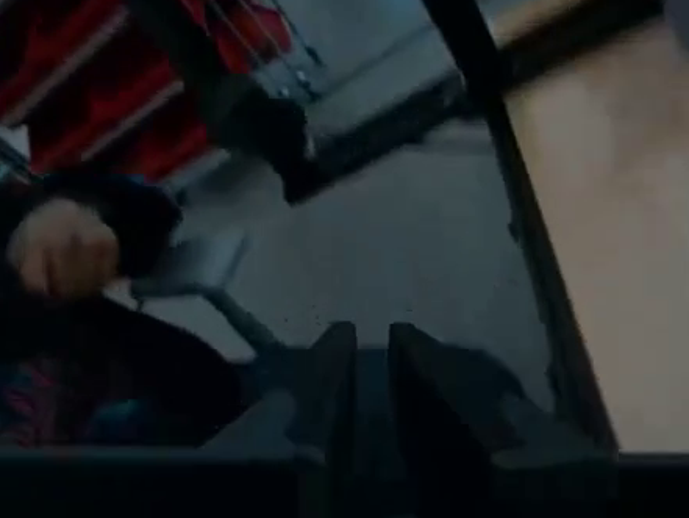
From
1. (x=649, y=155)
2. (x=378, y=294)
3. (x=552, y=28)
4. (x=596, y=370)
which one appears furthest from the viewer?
(x=378, y=294)

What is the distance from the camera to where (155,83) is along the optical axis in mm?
2304

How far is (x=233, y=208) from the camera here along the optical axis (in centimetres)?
243.9

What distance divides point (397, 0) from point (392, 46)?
0.861 ft

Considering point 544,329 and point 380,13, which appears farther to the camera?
point 380,13

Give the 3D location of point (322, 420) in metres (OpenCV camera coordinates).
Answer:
(-0.003, 0.020, 0.064)

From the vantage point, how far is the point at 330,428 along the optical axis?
0.06 m

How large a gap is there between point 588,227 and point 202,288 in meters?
0.40

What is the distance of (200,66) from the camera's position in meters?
0.50

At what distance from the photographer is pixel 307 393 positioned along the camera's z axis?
0.233 ft

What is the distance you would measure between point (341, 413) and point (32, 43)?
275.7 centimetres

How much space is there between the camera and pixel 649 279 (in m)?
0.34

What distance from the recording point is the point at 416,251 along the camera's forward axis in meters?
1.51

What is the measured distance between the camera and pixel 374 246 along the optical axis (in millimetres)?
1636

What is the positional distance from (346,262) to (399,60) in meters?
0.96

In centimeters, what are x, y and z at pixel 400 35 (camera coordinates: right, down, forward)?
(24.5, -98.6, 224.0)

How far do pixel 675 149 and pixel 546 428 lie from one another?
0.40 metres

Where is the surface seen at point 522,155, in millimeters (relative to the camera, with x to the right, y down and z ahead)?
(165, -96, 479)

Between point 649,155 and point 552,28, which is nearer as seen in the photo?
point 649,155

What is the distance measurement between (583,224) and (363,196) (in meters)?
1.47

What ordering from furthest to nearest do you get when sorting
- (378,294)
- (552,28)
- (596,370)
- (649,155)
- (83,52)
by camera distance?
(83,52), (378,294), (552,28), (649,155), (596,370)

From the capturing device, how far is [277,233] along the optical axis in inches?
80.93

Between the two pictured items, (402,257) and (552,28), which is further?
(402,257)
